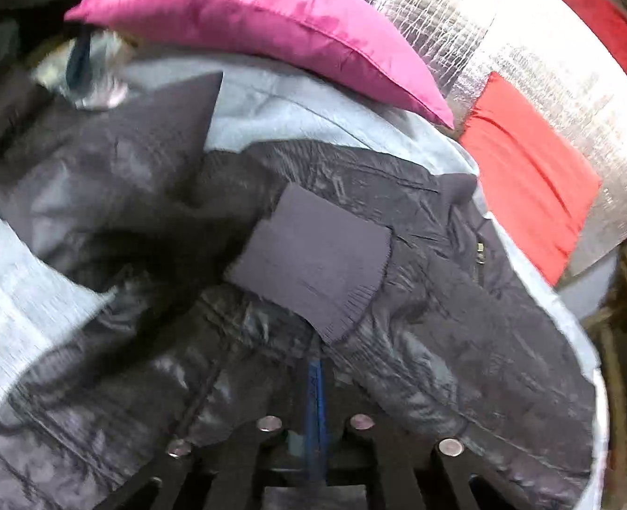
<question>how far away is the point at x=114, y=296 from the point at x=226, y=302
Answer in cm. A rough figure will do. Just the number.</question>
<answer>6</answer>
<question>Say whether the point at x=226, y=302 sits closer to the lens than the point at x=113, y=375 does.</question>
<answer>No</answer>
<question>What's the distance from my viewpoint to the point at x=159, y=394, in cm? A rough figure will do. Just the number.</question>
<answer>11</answer>
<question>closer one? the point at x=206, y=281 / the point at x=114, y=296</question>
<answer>point at x=114, y=296</answer>
